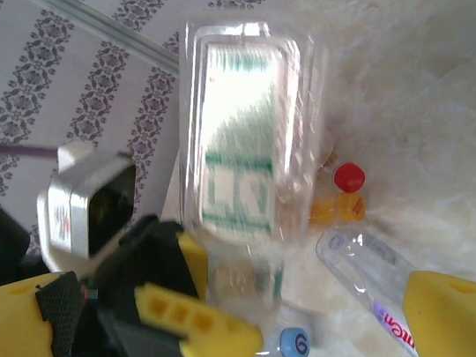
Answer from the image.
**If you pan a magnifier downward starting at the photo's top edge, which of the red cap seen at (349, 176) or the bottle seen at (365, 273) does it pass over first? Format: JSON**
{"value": "the red cap"}

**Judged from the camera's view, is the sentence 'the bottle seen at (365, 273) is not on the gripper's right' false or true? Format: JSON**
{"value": "false"}

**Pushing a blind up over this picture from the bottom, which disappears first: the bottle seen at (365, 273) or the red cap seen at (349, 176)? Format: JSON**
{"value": "the bottle"}

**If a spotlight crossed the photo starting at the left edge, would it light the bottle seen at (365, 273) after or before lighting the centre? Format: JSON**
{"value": "after"}

